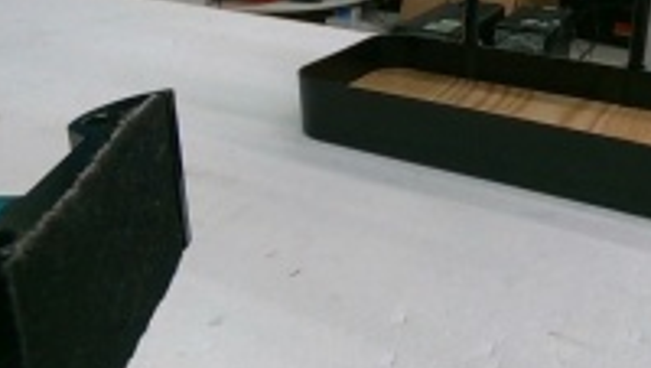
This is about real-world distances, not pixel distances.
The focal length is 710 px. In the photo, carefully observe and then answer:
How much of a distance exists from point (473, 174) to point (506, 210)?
0.030 meters

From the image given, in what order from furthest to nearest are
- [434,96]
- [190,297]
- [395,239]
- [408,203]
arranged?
[434,96] > [408,203] > [395,239] > [190,297]

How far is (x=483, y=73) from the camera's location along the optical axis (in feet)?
1.254

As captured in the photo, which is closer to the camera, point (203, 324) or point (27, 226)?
point (27, 226)

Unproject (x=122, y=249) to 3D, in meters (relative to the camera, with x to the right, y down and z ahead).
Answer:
(-0.022, 0.007, 0.083)

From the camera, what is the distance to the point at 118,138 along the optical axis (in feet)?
0.273

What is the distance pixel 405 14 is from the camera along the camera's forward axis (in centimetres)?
284.5

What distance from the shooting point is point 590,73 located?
1.155ft

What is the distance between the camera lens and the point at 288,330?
0.217 m

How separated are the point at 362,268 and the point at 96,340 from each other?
0.170 m

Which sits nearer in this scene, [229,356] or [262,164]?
[229,356]

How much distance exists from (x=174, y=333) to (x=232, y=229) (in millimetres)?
59

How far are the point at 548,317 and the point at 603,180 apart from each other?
79mm

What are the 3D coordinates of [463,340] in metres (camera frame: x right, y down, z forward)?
(0.041, 0.045, 0.209)

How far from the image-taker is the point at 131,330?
0.285ft

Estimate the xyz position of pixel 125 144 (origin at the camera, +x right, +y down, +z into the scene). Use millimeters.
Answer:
(-23, -5, 84)

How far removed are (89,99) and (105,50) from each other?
0.102 meters

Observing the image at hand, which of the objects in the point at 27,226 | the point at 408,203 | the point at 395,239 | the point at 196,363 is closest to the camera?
the point at 27,226

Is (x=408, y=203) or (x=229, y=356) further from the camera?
(x=408, y=203)

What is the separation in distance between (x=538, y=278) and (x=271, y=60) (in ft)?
0.905

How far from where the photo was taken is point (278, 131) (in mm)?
352

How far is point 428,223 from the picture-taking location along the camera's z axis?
0.270 m

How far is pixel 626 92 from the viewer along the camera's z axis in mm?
344
